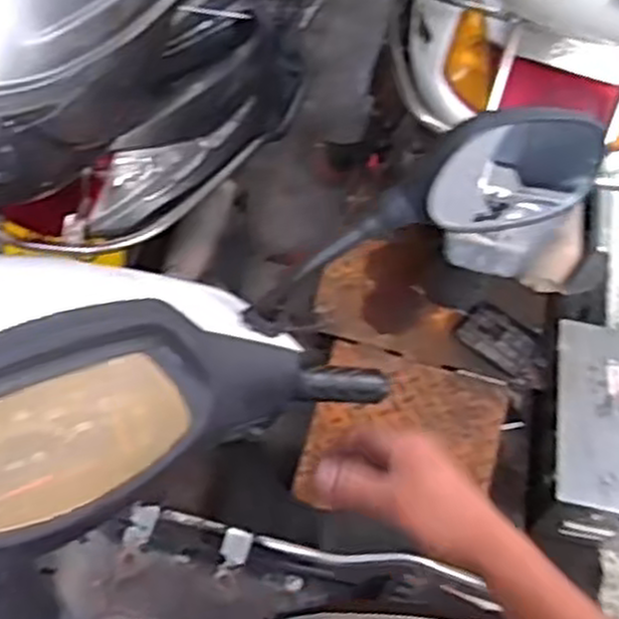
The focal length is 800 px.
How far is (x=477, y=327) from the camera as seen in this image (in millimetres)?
1653

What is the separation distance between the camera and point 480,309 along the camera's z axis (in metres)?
1.66

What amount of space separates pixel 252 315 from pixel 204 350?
2.64 inches

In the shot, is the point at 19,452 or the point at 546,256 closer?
the point at 19,452

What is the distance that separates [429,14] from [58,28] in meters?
0.62

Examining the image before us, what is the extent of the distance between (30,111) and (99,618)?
70.1 cm

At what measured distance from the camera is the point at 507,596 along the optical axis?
52.5cm

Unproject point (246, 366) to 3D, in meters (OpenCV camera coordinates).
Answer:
(-0.049, 0.044, 0.597)

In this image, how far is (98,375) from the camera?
1.723 feet

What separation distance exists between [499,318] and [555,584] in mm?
1175

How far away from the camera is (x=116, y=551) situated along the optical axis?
3.671ft

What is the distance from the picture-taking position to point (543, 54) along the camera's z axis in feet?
3.49

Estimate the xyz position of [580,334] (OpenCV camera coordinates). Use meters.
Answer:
(0.555, 0.057, 1.680)

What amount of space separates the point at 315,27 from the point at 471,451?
1424 millimetres

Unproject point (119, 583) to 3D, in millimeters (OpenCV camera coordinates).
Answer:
(-272, 392, 1106)

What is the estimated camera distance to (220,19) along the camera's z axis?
1.27 m

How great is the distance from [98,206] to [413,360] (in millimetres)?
713

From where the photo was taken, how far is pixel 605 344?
5.481ft

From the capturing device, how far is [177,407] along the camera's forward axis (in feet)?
1.79
